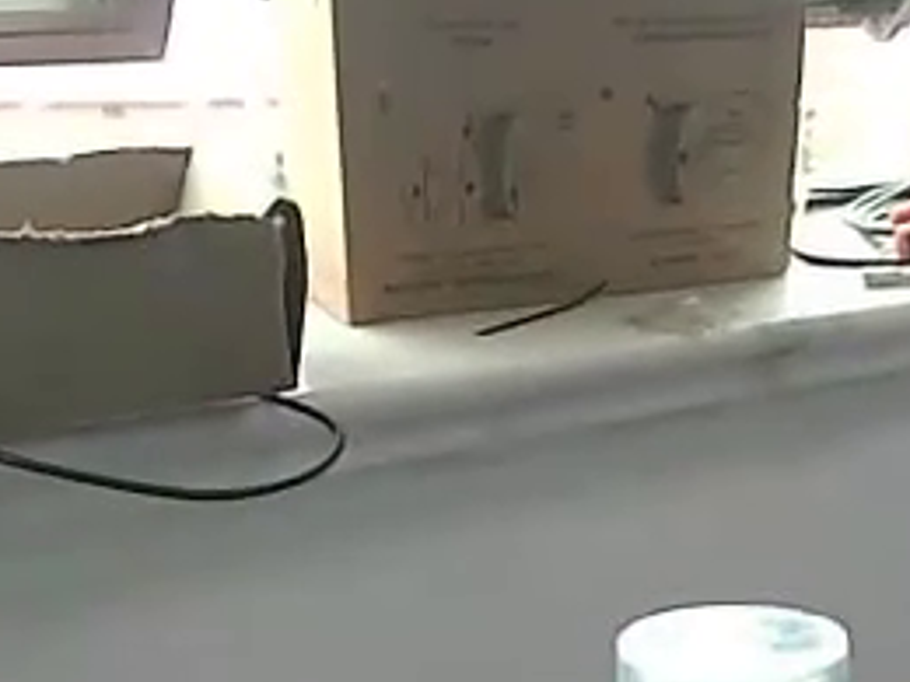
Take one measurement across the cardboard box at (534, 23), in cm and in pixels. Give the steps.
Physical size ≈ 18.2 cm
Edges: (280, 19), (801, 29)
Size in the image = √((801 − 280)² + (29 − 19)²) = 521 px
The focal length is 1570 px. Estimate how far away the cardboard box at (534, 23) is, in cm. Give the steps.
Distance = focal length × physical size / size in the image = 1570 × 18.2 / 521 = 54.8 cm
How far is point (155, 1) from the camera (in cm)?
81.7
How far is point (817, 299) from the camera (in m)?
0.577
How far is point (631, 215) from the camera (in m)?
0.562
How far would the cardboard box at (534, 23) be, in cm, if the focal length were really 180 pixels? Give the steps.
Distance = focal length × physical size / size in the image = 180 × 18.2 / 521 = 6.3 cm
